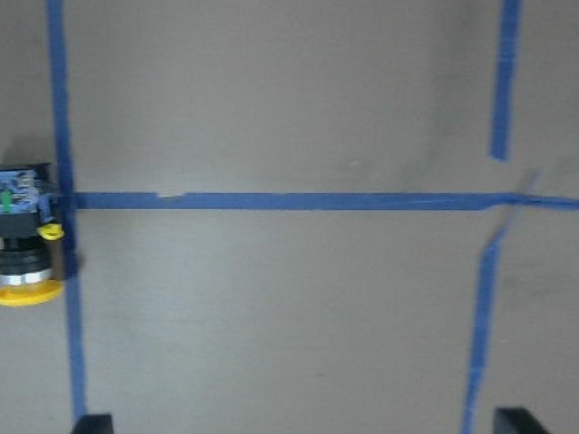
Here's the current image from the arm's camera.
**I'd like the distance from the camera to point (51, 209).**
About 34.1 cm from the camera.

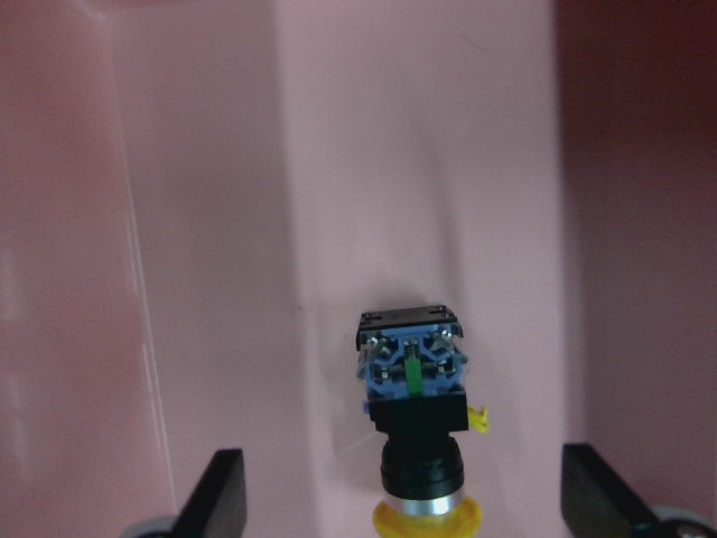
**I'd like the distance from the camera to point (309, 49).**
About 18.1 cm from the camera.

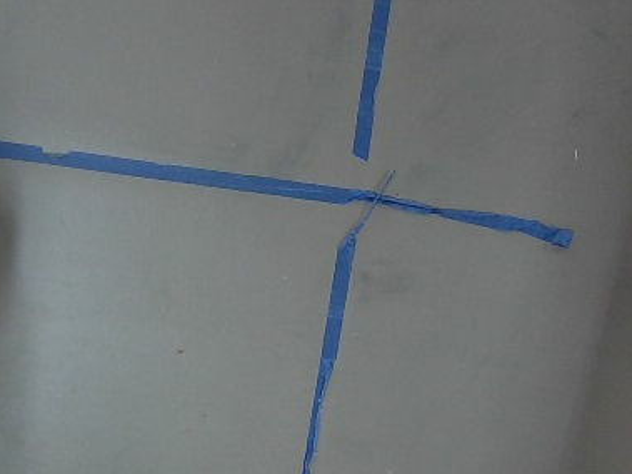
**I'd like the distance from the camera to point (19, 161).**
About 45.3 cm from the camera.

